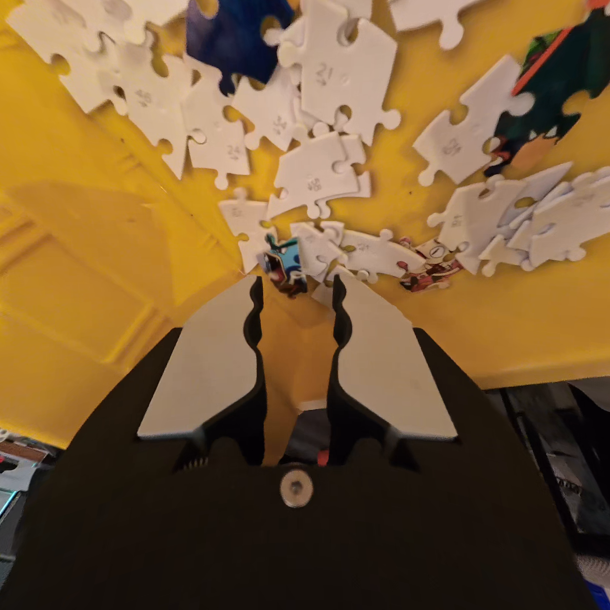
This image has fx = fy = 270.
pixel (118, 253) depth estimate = 10 cm
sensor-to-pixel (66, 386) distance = 8 cm
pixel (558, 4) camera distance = 7 cm
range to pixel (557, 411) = 155 cm
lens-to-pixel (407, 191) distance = 11 cm
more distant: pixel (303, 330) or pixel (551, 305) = pixel (303, 330)
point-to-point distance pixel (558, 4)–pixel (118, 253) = 15 cm
